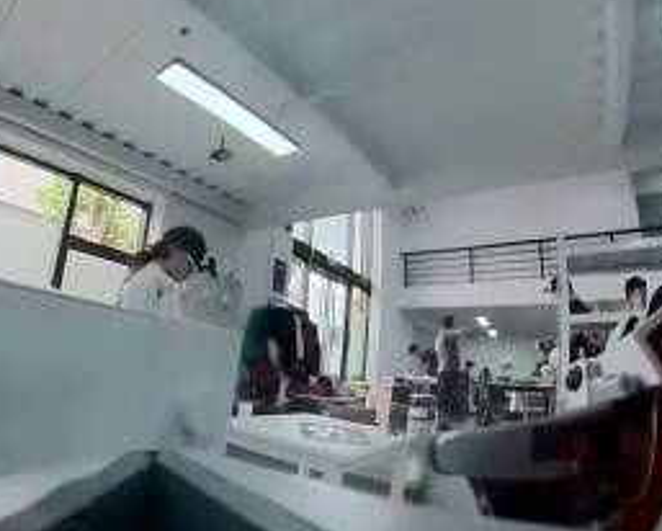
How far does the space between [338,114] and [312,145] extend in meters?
0.573

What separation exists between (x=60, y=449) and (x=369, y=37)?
250.7 centimetres

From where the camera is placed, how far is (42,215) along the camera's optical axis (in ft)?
8.609

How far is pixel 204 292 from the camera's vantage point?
11.063ft

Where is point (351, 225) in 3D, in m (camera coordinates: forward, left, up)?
(5.144, -0.264, 0.497)

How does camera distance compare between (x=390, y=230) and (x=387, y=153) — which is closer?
(x=387, y=153)

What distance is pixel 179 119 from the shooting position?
284.9cm

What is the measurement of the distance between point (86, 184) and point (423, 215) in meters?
3.763

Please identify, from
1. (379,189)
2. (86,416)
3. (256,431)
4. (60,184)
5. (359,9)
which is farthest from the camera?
(379,189)

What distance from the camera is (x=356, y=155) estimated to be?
307.4cm

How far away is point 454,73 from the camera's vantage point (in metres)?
2.532

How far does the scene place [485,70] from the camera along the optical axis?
2514mm

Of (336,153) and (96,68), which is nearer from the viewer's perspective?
(96,68)

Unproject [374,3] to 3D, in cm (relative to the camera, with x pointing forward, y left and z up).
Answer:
(197.4, -33.0, 135.7)

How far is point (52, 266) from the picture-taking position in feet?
8.765

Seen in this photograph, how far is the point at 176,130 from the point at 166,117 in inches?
8.04

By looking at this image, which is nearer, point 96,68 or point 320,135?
point 96,68

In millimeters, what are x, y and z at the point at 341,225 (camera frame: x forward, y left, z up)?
(5272, -140, 512)

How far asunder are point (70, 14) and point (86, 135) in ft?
4.233

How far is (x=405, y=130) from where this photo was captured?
3.115 metres

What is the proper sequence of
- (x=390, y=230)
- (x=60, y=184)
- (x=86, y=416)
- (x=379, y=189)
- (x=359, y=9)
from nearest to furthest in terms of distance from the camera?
(x=86, y=416)
(x=359, y=9)
(x=60, y=184)
(x=379, y=189)
(x=390, y=230)

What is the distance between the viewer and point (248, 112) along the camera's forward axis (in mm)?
2214
